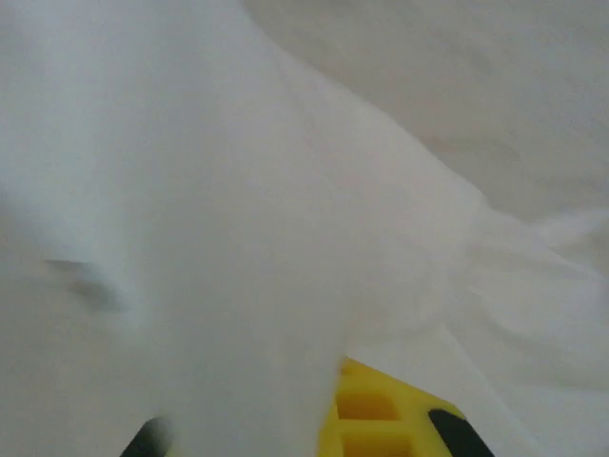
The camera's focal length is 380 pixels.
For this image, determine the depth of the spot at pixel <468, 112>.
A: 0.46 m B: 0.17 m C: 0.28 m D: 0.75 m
C
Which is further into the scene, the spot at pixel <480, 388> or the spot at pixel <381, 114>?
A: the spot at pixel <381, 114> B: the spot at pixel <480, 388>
A
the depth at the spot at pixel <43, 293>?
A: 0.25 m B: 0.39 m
A
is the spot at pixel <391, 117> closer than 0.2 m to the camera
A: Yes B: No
B
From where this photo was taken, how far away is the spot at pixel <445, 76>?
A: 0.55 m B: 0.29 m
B
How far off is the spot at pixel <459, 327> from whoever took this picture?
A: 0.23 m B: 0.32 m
A
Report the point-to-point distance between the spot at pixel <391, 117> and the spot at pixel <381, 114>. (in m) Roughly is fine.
0.01 m
